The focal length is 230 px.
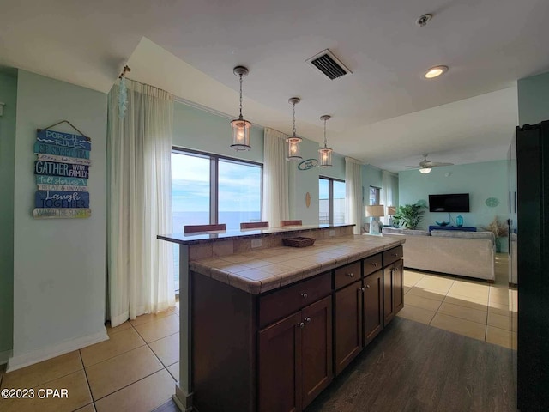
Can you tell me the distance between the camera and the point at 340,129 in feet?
11.7

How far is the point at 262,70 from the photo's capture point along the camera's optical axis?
209 centimetres

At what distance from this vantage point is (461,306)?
3119mm

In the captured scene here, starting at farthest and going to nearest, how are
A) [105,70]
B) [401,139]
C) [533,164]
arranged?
[401,139], [105,70], [533,164]

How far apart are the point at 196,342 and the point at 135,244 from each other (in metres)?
1.75

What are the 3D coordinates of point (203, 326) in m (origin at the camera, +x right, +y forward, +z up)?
(-0.45, 1.46, -0.77)

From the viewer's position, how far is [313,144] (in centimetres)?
543

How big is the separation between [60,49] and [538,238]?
138 inches

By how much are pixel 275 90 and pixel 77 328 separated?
3093 millimetres

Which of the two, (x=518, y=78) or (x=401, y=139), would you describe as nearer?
(x=518, y=78)

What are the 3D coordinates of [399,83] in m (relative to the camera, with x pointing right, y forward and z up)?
(1.22, 2.26, 1.20)

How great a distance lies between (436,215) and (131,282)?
9.53 meters

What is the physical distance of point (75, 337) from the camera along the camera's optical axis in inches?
87.4

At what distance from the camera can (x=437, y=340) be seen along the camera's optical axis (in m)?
2.35

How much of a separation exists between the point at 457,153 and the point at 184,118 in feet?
22.9

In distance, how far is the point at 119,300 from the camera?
2660 mm

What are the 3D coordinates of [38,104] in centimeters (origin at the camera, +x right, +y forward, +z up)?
(-210, 204, 90)

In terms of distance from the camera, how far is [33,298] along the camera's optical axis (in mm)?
2021

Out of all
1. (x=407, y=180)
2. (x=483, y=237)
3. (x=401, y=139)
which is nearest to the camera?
(x=483, y=237)

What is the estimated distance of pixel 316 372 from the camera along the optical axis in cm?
149

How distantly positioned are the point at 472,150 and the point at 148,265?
7743 millimetres

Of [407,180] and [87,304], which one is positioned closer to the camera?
[87,304]

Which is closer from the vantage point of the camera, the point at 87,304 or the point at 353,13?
the point at 353,13
